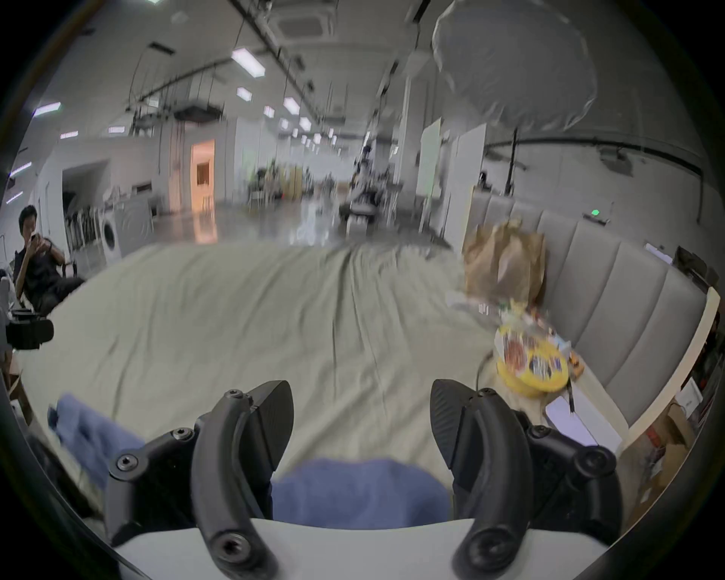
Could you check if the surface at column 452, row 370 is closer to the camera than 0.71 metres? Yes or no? Yes
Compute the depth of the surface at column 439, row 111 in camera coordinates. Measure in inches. 170.0 inches or so.
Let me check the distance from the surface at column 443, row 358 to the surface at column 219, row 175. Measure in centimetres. Looks like 767.1 centimetres.
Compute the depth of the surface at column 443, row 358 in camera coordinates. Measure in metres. 0.404 metres.
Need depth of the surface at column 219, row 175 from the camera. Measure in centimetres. The surface at column 219, row 175 sits about 515.3 centimetres away.
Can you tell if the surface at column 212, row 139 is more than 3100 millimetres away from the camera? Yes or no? Yes
